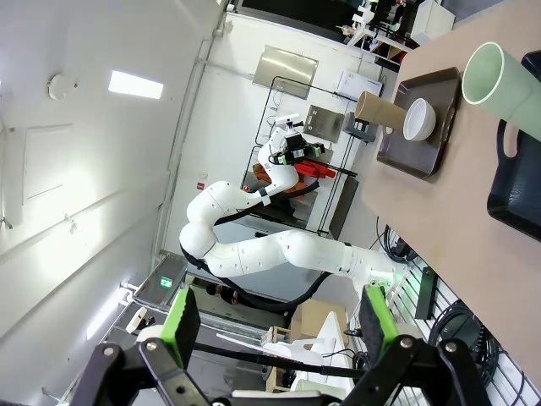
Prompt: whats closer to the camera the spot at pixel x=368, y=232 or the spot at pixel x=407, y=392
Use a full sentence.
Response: The nearer to the camera, of the spot at pixel x=368, y=232 and the spot at pixel x=407, y=392, is the spot at pixel x=407, y=392.

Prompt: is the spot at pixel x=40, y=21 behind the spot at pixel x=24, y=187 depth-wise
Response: No.

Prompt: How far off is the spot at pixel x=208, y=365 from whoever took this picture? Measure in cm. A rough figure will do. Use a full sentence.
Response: In this image, the depth of the spot at pixel x=208, y=365 is roughly 334 cm.

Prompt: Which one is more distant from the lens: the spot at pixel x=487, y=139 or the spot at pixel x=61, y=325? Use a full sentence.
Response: From the camera's viewpoint, the farther of the spot at pixel x=487, y=139 and the spot at pixel x=61, y=325 is the spot at pixel x=61, y=325.

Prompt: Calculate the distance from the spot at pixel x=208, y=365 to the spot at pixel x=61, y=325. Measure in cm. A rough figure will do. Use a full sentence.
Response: The spot at pixel x=61, y=325 lies at a distance from the spot at pixel x=208, y=365 of about 183 cm.

